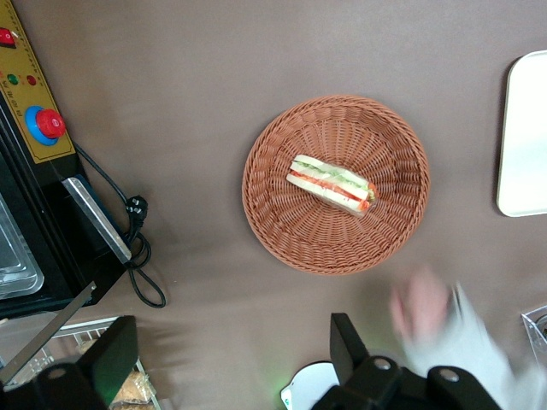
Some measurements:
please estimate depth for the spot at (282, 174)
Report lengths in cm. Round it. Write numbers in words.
Fifty-six centimetres.

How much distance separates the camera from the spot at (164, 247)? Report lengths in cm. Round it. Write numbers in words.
Sixty-two centimetres.

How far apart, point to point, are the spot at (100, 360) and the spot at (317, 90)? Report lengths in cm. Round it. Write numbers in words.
Forty-nine centimetres.

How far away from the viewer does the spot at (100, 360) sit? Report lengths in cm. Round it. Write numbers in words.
Eleven centimetres.

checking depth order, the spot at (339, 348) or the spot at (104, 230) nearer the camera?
The spot at (339, 348).

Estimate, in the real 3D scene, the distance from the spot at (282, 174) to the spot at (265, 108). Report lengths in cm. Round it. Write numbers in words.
Eleven centimetres.

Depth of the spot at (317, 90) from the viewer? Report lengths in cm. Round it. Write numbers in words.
Fifty-two centimetres.

